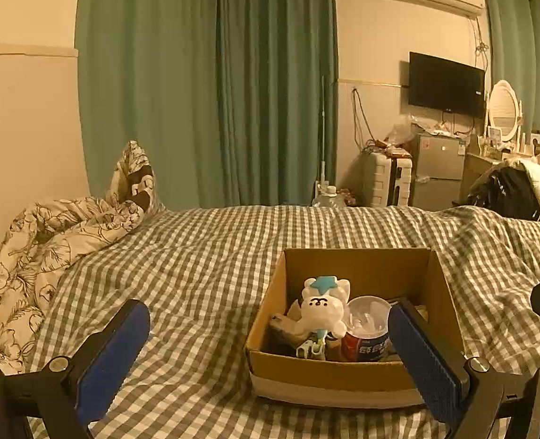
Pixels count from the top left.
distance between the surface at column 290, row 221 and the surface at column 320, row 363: 1.5 feet
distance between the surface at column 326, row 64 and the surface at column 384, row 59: 1.6 feet
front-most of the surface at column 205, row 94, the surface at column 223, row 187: the surface at column 205, row 94
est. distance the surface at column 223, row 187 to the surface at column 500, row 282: 7.5 feet
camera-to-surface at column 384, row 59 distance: 6.3 feet
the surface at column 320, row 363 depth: 0.8 feet
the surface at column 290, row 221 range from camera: 2.2 feet
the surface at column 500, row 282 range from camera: 1.2 feet
